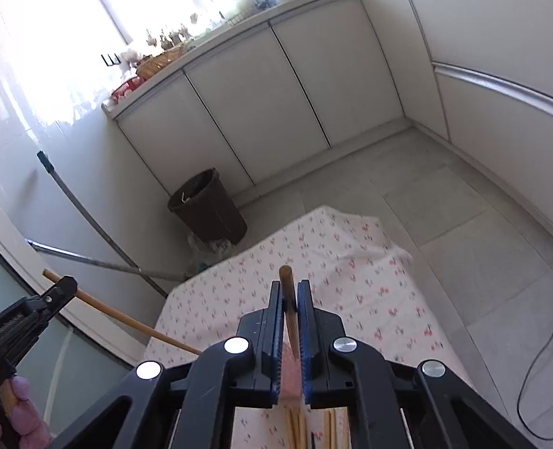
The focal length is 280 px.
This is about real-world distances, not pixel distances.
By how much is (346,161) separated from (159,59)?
1.00m

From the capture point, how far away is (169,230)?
3.931 feet

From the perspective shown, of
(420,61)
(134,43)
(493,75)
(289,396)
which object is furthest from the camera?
(134,43)

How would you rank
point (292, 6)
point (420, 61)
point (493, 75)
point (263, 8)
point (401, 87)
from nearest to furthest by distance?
point (493, 75)
point (420, 61)
point (292, 6)
point (401, 87)
point (263, 8)

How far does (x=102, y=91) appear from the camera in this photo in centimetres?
104.2

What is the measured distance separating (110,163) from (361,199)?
1002mm

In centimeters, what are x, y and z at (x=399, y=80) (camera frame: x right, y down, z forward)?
(52.2, -62.1, 102.5)

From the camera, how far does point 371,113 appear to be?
3.847 ft

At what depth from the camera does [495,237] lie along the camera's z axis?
0.61 m

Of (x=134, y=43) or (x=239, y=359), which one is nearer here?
(x=239, y=359)

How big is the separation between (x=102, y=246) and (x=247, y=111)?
777mm

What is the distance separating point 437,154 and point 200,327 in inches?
41.35

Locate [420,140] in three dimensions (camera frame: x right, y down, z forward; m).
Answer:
(0.647, -0.382, 1.120)

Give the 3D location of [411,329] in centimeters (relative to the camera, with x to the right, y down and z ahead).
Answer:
(19.1, 15.1, 35.0)

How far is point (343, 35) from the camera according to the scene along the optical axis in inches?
37.38

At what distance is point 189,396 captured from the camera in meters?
0.06

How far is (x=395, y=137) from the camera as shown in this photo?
123.1 cm

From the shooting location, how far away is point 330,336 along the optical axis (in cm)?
8.4

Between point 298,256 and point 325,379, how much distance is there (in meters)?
0.50

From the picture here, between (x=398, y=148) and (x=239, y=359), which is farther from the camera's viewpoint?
(x=398, y=148)

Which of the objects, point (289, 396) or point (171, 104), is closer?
point (289, 396)

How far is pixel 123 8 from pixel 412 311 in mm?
2127

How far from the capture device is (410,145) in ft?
3.71
